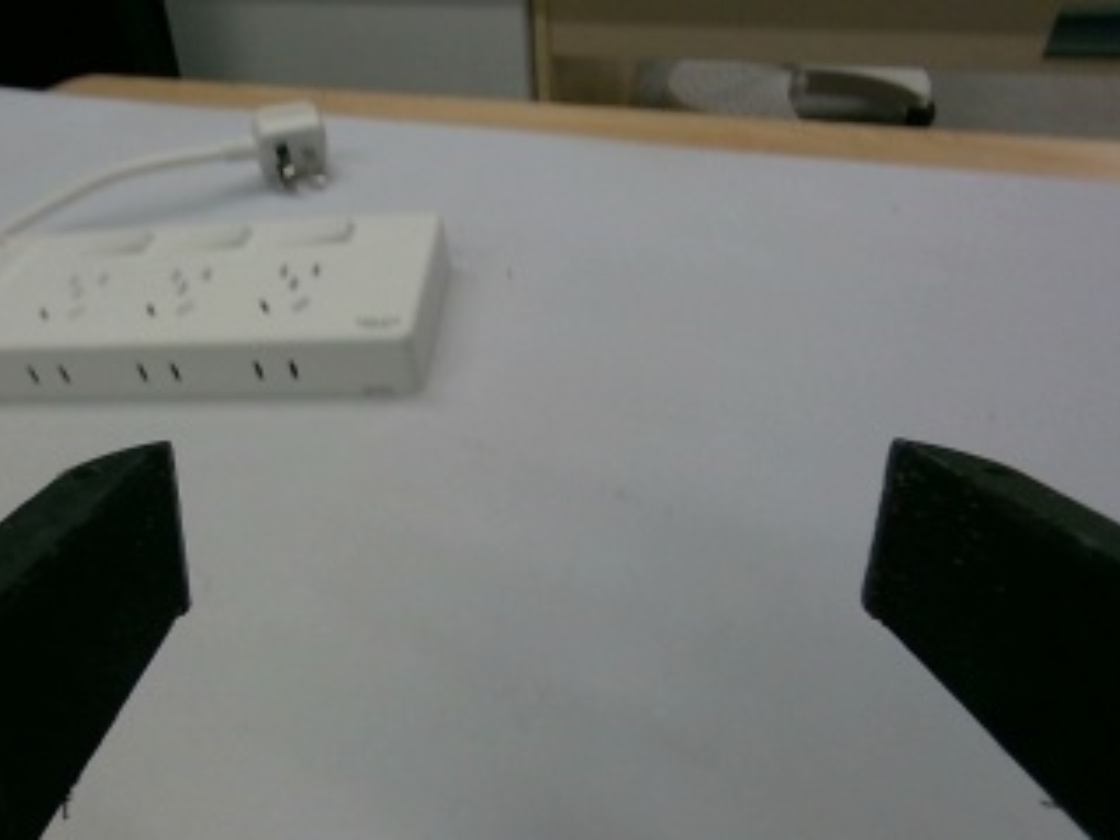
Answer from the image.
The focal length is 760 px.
[request] To tow the plug toward the nearer side edge of the picture, do you pull it left?
[reply] yes
[request] To blur out the power strip for privacy, which half of the image can stay sharp, right or left?
[reply] right
